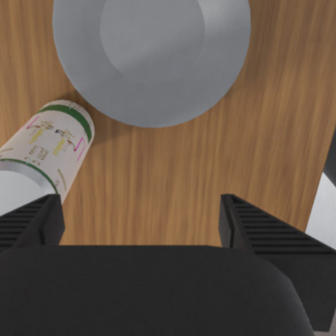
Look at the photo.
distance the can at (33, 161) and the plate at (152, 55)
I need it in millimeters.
142
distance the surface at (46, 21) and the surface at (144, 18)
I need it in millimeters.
80
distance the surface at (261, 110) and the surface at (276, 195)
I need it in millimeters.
92
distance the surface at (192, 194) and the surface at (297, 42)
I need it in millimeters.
167
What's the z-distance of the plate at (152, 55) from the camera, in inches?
12.0
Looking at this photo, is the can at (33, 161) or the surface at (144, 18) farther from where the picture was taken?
surface at (144, 18)
